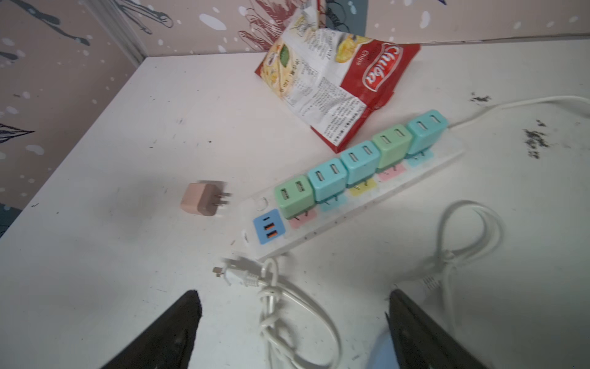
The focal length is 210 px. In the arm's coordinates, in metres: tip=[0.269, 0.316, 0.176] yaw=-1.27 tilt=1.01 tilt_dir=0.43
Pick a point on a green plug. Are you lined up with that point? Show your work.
Green plug: at (293, 194)
Going straight down, the gripper lands at: (322, 306)
Offset right in the image ≈ -0.016 m
Offset up in the image ≈ 0.096 m
Image right, in the arm's axes = (cos(yaw), sin(yaw)) = (cos(-1.27), sin(-1.27)) = (0.296, -0.955)
Image up, in the arm's axes = (-sin(yaw), cos(yaw)) = (0.955, 0.296)
Move = offset right × image right + offset up × image up = -0.016 × (0.296, -0.955) + 0.096 × (0.955, 0.296) = (0.087, 0.044) m
Target = tip + move = (0.269, 0.316) + (0.087, 0.044) = (0.356, 0.360) m
Distance to move = √(0.087² + 0.044²) = 0.097 m
Lined up (within 0.02 m)? 0.097 ≥ 0.02, so no
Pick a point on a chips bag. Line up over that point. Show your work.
Chips bag: at (332, 72)
Going straight down, the gripper lands at: (322, 306)
Offset right in the image ≈ 0.045 m
Offset up in the image ≈ 0.304 m
Image right, in the arm's axes = (cos(yaw), sin(yaw)) = (cos(-1.27), sin(-1.27)) = (0.296, -0.955)
Image up, in the arm's axes = (-sin(yaw), cos(yaw)) = (0.955, 0.296)
Move = offset right × image right + offset up × image up = 0.045 × (0.296, -0.955) + 0.304 × (0.955, 0.296) = (0.304, 0.047) m
Target = tip + move = (0.269, 0.316) + (0.304, 0.047) = (0.573, 0.363) m
Distance to move = √(0.304² + 0.047²) = 0.308 m
Already lined up (within 0.02 m)? 0.308 ≥ 0.02, so no
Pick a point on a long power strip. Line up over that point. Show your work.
Long power strip: at (273, 241)
Going straight down, the gripper lands at: (322, 306)
Offset right in the image ≈ -0.050 m
Offset up in the image ≈ 0.064 m
Image right, in the arm's axes = (cos(yaw), sin(yaw)) = (cos(-1.27), sin(-1.27)) = (0.296, -0.955)
Image up, in the arm's axes = (-sin(yaw), cos(yaw)) = (0.955, 0.296)
Move = offset right × image right + offset up × image up = -0.050 × (0.296, -0.955) + 0.064 × (0.955, 0.296) = (0.046, 0.067) m
Target = tip + move = (0.269, 0.316) + (0.046, 0.067) = (0.315, 0.383) m
Distance to move = √(0.046² + 0.067²) = 0.081 m
Already lined up (within 0.02 m)? 0.081 ≥ 0.02, so no
